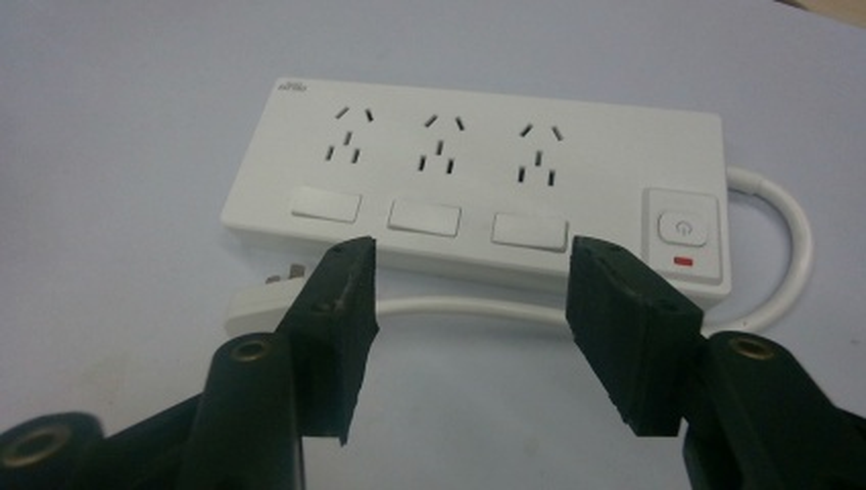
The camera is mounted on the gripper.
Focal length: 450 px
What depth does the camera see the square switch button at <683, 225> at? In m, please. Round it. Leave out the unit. 0.17
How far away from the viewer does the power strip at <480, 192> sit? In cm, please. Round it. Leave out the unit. 19
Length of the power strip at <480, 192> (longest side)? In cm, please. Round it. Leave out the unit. 21
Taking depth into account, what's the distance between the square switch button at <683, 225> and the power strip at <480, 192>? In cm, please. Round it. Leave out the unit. 8
